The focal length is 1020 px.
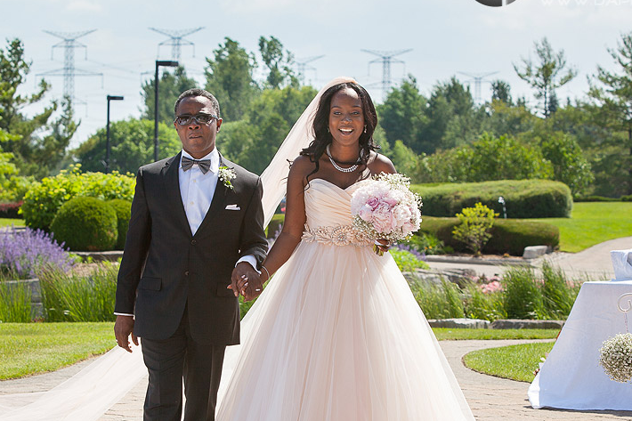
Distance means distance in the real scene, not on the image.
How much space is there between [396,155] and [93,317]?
2274 inches

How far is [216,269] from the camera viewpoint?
213 inches

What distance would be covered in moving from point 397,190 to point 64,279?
1086 centimetres

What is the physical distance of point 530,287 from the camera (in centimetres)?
1572

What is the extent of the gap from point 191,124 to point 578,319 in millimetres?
4795

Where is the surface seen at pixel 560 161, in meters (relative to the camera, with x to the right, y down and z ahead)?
(11.42, -2.27, 48.28)

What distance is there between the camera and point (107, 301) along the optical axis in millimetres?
15310

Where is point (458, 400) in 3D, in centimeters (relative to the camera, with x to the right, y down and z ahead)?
(77, 102, 545)

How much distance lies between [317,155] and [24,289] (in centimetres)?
1022

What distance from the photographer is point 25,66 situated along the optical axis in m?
70.3

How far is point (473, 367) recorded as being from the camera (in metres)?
10.8

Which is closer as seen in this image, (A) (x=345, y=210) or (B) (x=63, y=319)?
(A) (x=345, y=210)

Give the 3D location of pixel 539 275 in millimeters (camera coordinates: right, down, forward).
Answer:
(3775, 1101, 17301)

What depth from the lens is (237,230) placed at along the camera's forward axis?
5506mm

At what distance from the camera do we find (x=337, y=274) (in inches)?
213

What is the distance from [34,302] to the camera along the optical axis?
15.1 meters

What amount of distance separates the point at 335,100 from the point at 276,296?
1116 mm

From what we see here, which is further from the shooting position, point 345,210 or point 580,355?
point 580,355

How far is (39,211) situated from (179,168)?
19590 millimetres

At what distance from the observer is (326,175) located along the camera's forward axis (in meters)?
5.61

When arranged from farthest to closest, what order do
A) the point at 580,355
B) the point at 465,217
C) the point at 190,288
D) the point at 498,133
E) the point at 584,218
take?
the point at 498,133
the point at 584,218
the point at 465,217
the point at 580,355
the point at 190,288

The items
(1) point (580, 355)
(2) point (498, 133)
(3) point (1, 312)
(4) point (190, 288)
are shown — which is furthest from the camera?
(2) point (498, 133)

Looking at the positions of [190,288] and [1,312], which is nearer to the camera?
[190,288]
